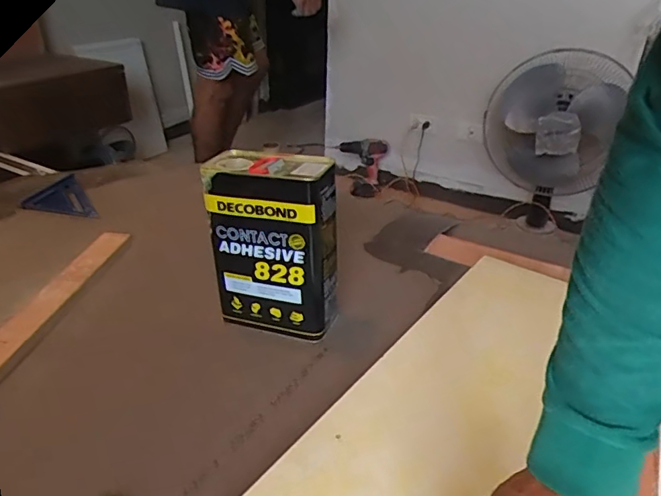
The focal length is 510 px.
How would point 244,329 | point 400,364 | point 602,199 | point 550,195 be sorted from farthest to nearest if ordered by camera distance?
point 550,195 > point 244,329 > point 400,364 > point 602,199

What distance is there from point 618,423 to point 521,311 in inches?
17.83

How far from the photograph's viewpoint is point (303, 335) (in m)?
0.72

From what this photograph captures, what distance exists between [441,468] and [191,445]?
28.3 cm

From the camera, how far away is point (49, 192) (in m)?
1.16

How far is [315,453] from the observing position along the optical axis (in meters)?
0.54

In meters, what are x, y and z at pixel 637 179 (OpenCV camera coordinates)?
(0.182, -0.041, 0.303)

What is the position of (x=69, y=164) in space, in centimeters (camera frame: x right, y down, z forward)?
(-91.2, -29.2, 178.0)

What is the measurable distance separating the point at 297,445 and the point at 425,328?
0.861 ft

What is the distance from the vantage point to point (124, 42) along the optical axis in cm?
206.6

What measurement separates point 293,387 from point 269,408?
3.9 cm

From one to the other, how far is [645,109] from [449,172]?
155.7cm

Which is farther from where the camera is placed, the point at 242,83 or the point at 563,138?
the point at 242,83

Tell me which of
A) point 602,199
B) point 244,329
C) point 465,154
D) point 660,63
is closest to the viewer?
point 660,63

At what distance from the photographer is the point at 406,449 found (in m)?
0.55

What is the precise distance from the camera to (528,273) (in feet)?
2.82

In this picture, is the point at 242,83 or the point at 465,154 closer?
the point at 242,83

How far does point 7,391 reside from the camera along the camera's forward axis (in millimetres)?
639

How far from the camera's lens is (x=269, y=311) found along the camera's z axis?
0.72 metres

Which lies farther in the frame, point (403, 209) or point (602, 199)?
point (403, 209)

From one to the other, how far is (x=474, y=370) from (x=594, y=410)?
0.32 meters

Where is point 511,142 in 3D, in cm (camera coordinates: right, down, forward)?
(50.5, -29.3, 142.0)

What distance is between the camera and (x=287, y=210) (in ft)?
2.09
